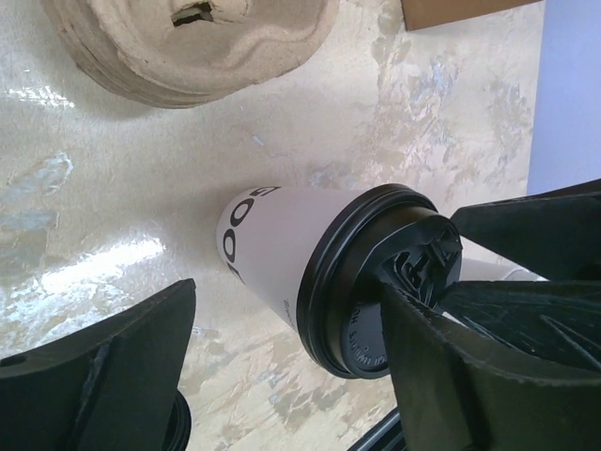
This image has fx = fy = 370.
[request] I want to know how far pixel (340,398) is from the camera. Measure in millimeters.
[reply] approximately 349 mm
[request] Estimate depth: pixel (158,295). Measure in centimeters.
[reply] approximately 12.3 cm
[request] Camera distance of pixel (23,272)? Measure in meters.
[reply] approximately 0.172 m
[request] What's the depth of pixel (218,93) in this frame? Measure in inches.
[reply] approximately 5.2 in
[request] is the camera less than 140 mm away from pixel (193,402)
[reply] no
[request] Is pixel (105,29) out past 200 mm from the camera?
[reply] no
